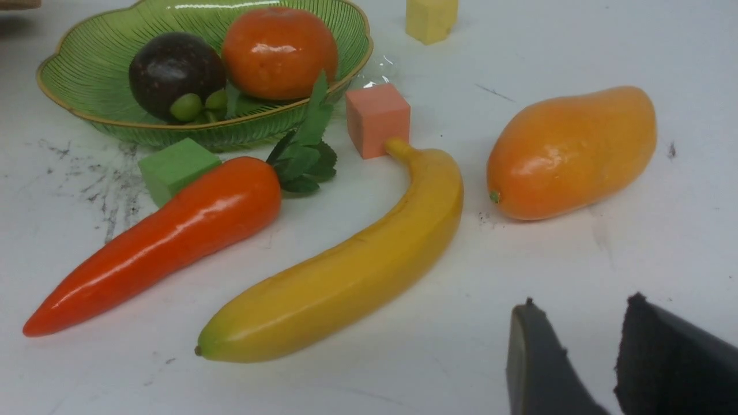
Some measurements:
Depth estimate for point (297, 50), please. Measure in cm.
37.3 cm

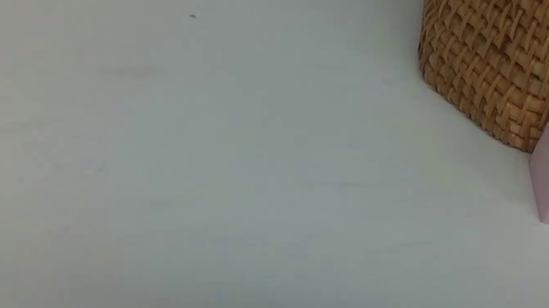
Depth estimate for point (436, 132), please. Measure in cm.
32.6 cm

